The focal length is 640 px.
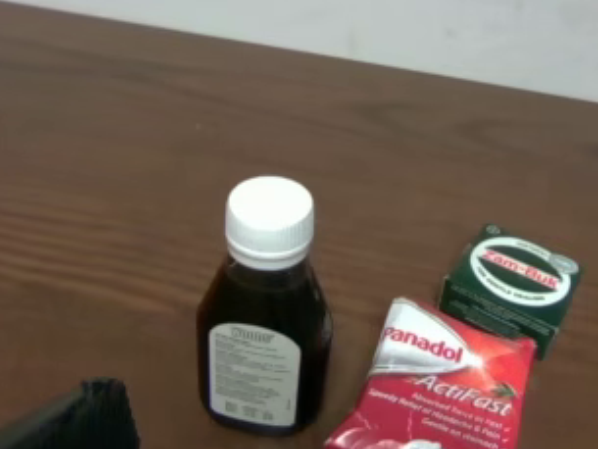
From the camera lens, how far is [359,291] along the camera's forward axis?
1.160 ft

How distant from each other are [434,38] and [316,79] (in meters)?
0.117

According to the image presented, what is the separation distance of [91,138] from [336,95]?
19.6 centimetres

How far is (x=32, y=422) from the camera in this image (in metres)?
0.085

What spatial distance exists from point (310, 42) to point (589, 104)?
0.896 ft

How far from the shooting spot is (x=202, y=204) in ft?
1.342

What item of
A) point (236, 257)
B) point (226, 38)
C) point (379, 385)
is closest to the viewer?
point (236, 257)

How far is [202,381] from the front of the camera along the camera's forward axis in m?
0.274

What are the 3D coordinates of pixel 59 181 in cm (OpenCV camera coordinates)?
(-14.3, -2.8, 42.2)

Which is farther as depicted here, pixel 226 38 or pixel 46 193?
pixel 226 38

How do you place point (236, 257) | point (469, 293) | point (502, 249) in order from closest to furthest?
1. point (236, 257)
2. point (469, 293)
3. point (502, 249)

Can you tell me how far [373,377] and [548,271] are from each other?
12.9 cm

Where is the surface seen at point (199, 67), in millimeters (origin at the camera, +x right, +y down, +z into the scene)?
(-83, -136, 566)

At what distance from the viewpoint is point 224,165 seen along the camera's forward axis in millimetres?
447

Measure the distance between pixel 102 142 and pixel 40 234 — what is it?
0.101 m

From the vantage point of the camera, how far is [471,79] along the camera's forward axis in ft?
1.924

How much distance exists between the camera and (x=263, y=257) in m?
0.224

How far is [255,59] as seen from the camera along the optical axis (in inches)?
23.08

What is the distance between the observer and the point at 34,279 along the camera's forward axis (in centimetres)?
35.2

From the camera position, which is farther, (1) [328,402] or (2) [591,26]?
(2) [591,26]

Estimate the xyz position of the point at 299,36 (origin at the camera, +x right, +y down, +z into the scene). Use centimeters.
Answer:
(0.1, -17.8, 60.1)

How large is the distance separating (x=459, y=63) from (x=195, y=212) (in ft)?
1.021

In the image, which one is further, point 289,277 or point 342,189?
point 342,189
